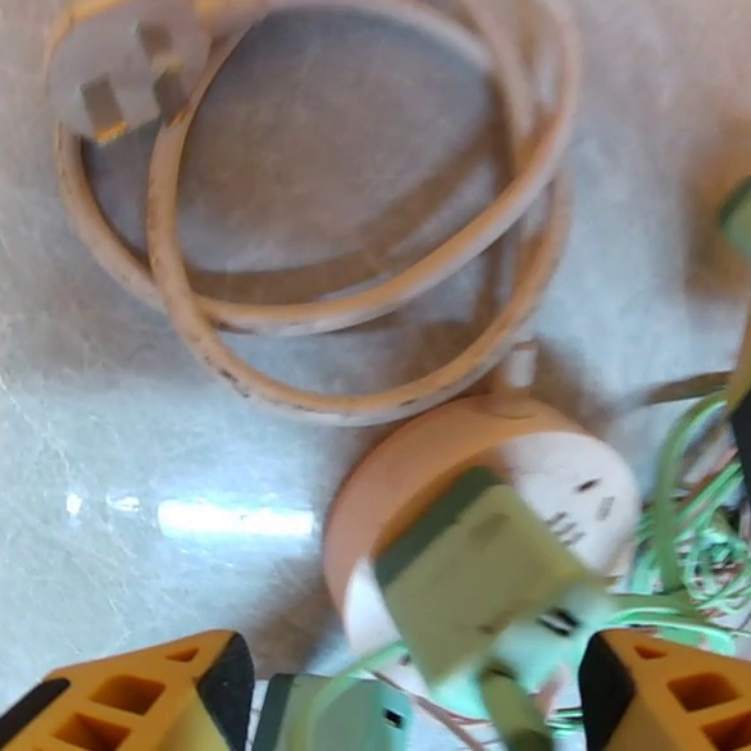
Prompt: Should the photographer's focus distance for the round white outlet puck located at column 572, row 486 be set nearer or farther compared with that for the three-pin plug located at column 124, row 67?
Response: farther

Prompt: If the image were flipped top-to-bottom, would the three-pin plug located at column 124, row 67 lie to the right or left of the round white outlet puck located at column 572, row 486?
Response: left

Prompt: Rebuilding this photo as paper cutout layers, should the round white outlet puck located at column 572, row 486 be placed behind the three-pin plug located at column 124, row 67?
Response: yes

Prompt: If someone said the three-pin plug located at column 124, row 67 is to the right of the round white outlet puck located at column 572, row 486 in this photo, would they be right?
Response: no

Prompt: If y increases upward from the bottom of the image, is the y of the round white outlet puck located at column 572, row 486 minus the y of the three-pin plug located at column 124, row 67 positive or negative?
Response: negative

